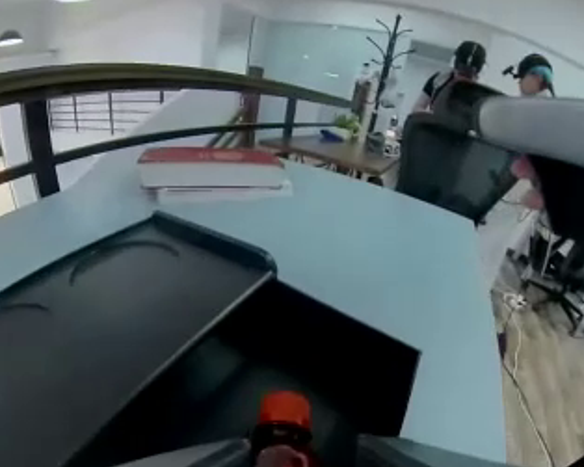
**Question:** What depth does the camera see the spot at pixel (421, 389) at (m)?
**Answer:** about 0.217 m

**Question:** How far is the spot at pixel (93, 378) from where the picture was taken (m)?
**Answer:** about 0.115 m

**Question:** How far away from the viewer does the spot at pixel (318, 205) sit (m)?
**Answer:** about 0.603 m

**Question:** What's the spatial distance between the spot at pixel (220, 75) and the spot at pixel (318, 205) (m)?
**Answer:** about 0.833 m

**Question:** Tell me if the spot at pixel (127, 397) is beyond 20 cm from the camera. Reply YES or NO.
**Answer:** NO

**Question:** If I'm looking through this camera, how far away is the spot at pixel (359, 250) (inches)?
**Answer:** about 17.7 in

